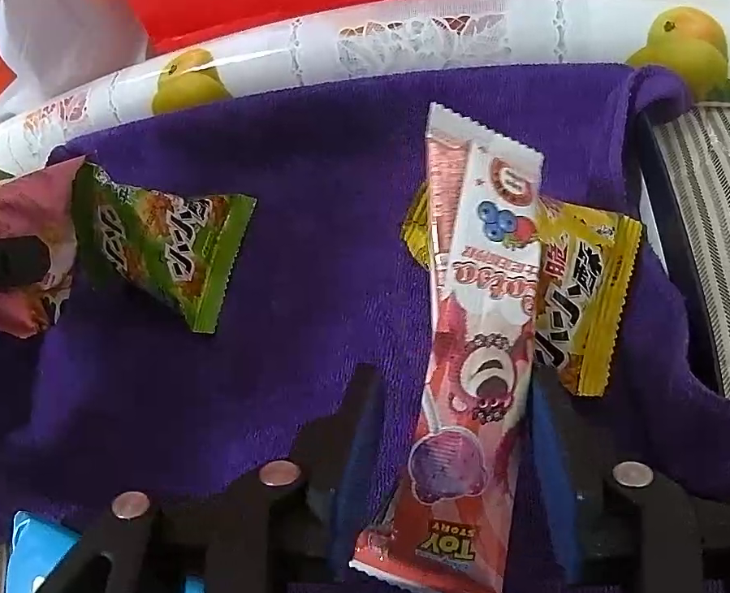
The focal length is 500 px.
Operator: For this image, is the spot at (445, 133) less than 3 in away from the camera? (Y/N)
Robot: N
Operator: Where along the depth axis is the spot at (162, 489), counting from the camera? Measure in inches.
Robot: 7.0 in
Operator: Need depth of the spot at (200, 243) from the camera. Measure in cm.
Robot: 21.3 cm
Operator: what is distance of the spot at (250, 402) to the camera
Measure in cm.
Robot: 18.5 cm
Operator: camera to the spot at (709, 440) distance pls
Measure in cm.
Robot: 10.1 cm
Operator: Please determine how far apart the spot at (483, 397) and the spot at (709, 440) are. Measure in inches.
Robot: 2.4 in
